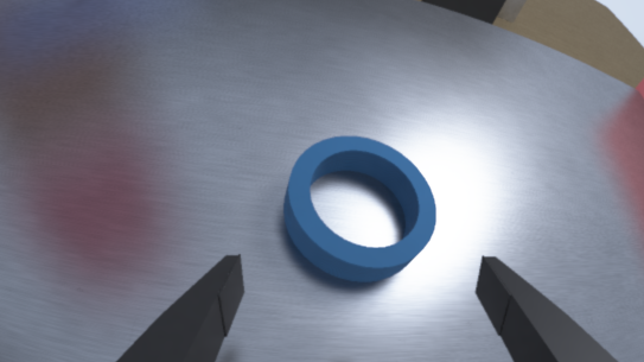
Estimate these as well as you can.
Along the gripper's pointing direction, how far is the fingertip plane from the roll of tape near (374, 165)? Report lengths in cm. 15.0cm
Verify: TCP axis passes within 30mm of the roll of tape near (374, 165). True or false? true
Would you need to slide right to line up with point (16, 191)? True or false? false
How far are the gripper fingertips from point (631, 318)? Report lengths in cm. 32.1cm
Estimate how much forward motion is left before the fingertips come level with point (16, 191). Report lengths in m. 0.068m
